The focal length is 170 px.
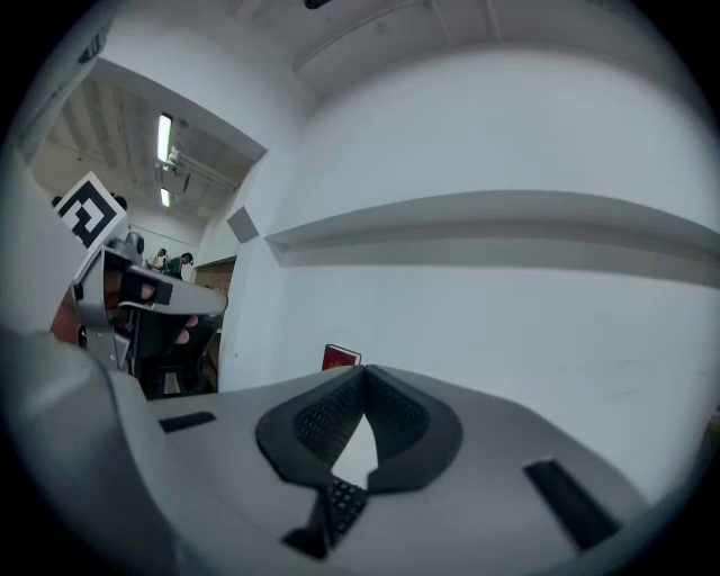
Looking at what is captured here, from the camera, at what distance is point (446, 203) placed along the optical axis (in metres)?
0.41

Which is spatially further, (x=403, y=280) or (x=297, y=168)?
(x=297, y=168)

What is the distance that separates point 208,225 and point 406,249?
471.2 cm

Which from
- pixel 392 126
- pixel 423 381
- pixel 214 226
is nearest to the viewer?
pixel 423 381

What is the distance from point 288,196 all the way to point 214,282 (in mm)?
2126

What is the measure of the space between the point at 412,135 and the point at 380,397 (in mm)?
716

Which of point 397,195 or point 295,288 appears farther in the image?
point 295,288

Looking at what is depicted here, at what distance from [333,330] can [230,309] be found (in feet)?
2.52

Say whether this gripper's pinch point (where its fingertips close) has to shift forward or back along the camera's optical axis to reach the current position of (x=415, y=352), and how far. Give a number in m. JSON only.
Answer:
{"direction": "forward", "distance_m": 0.384}

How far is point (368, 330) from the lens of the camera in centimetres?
59.6

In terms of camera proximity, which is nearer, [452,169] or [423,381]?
[423,381]

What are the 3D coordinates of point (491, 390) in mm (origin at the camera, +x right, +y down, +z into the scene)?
(353, 294, 350)

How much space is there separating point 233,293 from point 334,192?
35.09 inches

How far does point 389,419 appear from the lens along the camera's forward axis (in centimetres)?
7.8

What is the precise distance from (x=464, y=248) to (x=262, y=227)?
1.01 metres

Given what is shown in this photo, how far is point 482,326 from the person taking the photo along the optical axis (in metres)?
0.41

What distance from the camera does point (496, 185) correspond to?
0.997 feet

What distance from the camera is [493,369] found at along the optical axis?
36.2cm

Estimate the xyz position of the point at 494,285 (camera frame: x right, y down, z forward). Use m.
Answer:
(0.373, 0.006, 0.407)

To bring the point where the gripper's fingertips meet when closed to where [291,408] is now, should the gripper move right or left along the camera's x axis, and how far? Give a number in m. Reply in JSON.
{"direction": "left", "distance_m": 0.022}

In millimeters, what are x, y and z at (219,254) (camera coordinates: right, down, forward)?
(-1649, -330, 1637)

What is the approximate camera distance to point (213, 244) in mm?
2099

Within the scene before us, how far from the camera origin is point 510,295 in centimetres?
37.8

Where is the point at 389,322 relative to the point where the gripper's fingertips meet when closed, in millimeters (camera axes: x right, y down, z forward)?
(103, 79, 452)

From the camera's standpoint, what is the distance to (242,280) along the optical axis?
89.0 cm

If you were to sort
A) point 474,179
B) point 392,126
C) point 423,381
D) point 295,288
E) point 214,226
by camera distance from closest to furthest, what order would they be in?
point 423,381 → point 474,179 → point 392,126 → point 295,288 → point 214,226

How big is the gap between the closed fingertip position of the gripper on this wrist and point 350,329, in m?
0.55
